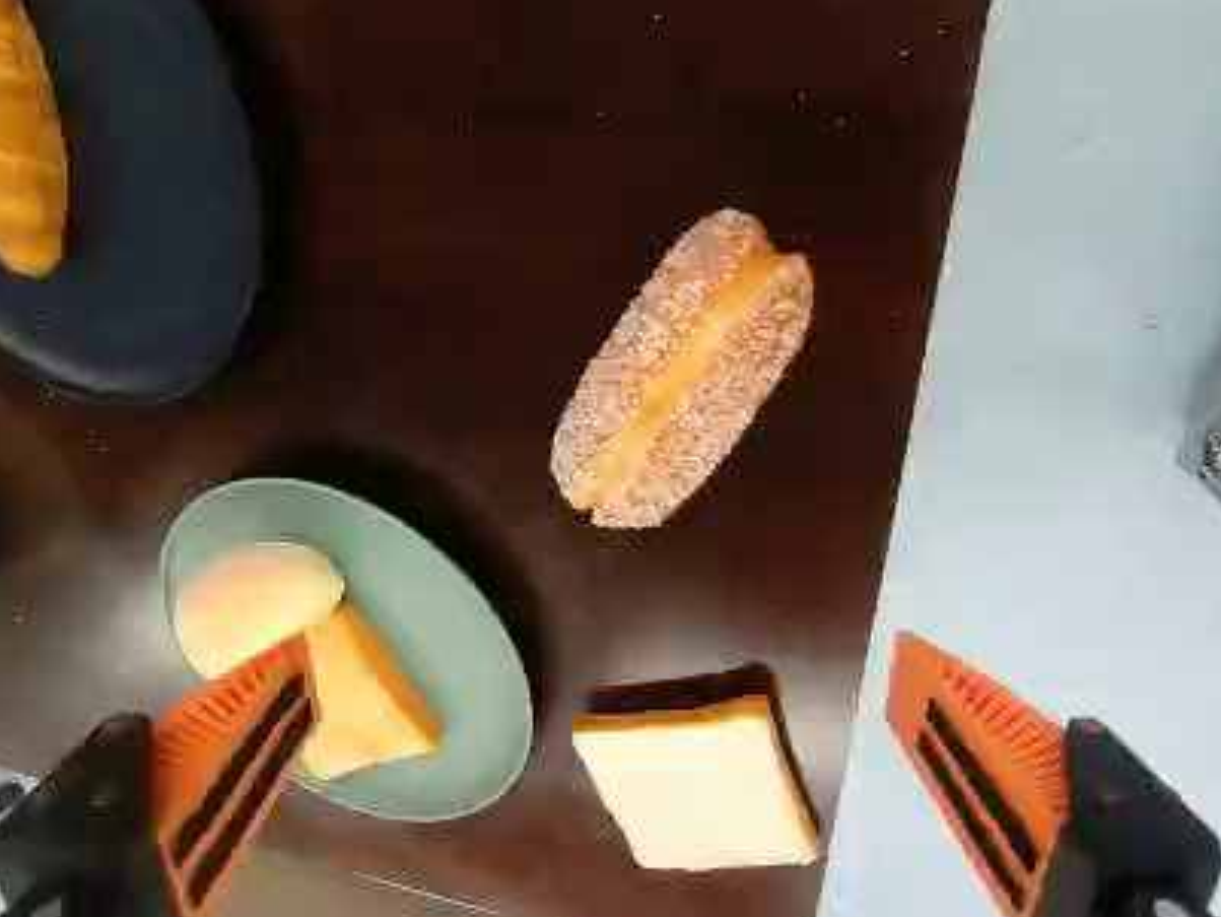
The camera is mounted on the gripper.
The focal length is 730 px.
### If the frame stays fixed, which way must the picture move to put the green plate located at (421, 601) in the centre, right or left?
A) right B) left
A) right

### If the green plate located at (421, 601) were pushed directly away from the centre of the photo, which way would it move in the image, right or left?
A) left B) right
A) left

